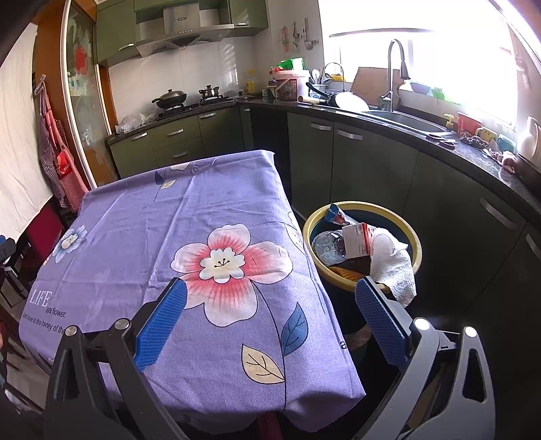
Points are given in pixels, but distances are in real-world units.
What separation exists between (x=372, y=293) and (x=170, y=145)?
198.1cm

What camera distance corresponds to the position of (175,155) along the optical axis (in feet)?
5.68

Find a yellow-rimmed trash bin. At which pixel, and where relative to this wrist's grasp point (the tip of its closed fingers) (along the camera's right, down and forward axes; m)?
(417, 244), offset (0.276, 0.002, 0.187)

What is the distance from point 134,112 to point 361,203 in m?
2.39

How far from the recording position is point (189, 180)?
50.6cm

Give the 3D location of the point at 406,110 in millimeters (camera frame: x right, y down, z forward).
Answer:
(769, -630, 847)

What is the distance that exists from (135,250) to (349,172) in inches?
31.94

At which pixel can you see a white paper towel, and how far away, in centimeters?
(396, 267), 28.3 centimeters

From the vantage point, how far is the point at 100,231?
1.207 ft

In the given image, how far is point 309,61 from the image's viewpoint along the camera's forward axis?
1375mm

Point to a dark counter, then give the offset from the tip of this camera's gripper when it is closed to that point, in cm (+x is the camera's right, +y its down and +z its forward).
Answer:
(423, 135), offset (48.0, -30.9, 34.4)

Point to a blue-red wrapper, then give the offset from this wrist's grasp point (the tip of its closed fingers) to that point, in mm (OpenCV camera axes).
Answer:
(335, 216), offset (138, -52, 289)

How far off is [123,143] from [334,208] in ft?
6.16

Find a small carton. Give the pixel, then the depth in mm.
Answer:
[357,240], 307 mm

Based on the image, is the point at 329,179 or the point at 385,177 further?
the point at 329,179

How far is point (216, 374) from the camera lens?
15.9 centimetres

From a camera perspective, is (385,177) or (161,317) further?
(385,177)

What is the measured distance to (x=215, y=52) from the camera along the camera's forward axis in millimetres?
1709

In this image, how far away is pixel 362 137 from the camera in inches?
26.36

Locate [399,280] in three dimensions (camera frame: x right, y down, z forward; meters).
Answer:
(0.196, 0.086, 0.259)

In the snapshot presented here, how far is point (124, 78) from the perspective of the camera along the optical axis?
142.0 centimetres

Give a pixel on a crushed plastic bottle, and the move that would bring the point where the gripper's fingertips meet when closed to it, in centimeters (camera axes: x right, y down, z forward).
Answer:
(326, 245), offset (9.7, 0.1, 21.1)

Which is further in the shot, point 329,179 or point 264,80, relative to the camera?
point 264,80
